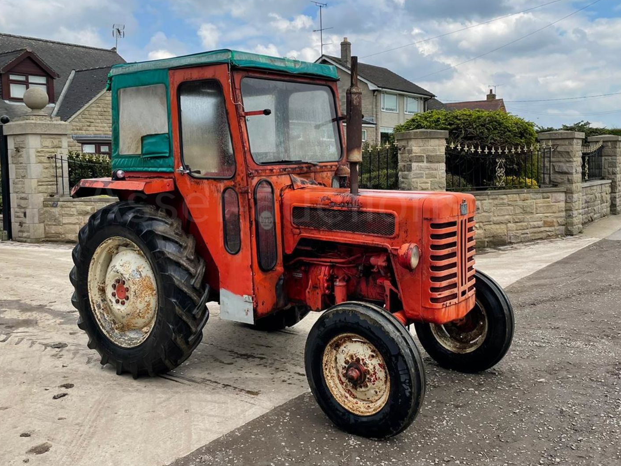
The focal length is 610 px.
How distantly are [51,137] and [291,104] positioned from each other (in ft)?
27.9

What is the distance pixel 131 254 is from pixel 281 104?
5.32ft

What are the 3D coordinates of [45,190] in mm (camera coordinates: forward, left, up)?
(11592, 4926, 803)

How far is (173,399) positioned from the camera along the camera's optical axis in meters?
4.29

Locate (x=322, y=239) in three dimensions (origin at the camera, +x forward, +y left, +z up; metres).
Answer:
(4.14, -0.09, -0.04)

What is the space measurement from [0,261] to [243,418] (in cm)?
737

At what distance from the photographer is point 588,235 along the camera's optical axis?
11.6 m

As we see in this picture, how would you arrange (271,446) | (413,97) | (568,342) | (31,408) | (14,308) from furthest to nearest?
(413,97) > (14,308) > (568,342) > (31,408) > (271,446)

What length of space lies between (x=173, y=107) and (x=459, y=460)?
119 inches

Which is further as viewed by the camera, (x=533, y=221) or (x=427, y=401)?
(x=533, y=221)

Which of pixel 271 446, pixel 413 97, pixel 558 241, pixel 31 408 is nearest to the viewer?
pixel 271 446

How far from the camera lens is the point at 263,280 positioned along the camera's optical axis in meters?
4.35

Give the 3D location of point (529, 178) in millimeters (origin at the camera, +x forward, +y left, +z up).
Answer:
(11792, -4296, 1076)

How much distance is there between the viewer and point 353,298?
4276mm

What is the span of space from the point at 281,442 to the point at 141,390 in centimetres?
132

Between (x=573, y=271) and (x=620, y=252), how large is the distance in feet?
6.37

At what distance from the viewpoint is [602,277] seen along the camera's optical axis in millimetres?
7994

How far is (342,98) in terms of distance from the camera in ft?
53.9

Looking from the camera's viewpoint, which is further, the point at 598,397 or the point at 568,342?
the point at 568,342

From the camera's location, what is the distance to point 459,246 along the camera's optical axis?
391cm

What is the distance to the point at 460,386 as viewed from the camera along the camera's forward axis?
4.37m

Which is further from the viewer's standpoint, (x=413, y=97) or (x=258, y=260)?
(x=413, y=97)

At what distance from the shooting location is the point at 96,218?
4823mm
